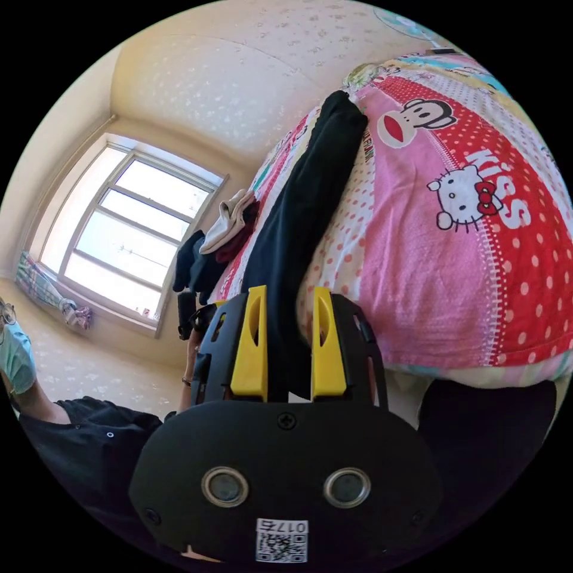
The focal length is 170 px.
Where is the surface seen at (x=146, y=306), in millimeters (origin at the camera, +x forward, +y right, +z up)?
(1439, -1498, -131)

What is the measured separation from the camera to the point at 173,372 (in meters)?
1.306

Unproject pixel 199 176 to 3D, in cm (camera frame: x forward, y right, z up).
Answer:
(167.4, -110.9, 150.2)

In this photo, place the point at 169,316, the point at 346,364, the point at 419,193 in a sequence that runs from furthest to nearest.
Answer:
the point at 169,316 > the point at 419,193 > the point at 346,364

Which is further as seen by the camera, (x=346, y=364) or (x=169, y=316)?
(x=169, y=316)

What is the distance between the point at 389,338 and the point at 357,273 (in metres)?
0.070

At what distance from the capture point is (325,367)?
0.068 metres

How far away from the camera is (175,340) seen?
1.451 meters

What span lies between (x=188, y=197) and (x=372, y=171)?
7.448 feet

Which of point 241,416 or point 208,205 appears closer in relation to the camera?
point 241,416

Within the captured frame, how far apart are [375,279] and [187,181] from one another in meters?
2.484

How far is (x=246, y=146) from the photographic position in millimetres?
1452

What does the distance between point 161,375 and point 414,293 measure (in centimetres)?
176.9

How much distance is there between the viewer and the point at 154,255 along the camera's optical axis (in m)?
1.520

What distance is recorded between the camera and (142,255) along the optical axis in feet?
4.720

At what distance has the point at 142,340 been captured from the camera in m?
1.265

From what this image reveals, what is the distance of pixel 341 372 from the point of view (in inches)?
2.58

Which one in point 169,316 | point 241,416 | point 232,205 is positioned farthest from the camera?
point 169,316

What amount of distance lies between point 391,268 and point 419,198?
88 mm

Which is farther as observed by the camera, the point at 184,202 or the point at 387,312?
the point at 184,202

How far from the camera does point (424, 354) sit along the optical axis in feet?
0.316

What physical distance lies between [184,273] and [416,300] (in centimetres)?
96.2

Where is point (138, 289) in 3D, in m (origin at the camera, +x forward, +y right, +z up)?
(1.405, -1.591, 0.049)
